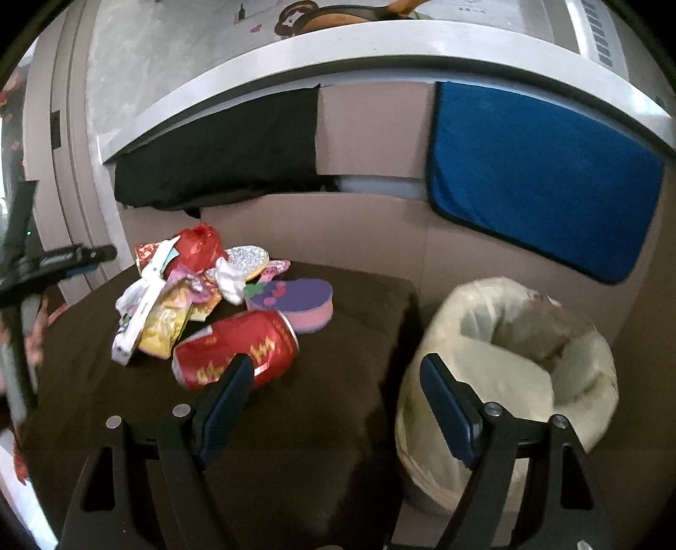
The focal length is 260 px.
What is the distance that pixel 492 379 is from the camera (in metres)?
0.167

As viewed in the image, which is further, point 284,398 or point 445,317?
point 445,317

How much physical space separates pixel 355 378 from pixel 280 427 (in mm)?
81

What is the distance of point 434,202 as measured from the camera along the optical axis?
0.287 m

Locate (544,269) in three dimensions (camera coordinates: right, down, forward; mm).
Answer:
(288, -24, 274)

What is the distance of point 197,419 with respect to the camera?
64 mm

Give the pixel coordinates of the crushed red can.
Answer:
[237, 353]

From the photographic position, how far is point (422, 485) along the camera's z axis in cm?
17.1

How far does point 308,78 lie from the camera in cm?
27.5

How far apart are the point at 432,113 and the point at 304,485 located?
14.93 inches

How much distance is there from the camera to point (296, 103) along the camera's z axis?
0.283 metres

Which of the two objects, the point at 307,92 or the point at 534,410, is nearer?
the point at 534,410

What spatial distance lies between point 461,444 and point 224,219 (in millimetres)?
496

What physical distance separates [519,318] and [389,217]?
0.708ft

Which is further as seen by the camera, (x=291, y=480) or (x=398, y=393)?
(x=398, y=393)

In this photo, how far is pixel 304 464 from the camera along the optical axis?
0.157 meters

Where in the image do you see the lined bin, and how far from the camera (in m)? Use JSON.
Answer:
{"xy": [507, 372], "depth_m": 0.166}

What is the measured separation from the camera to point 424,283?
0.365 metres

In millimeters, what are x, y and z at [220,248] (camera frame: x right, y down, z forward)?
(-173, -57, 358)
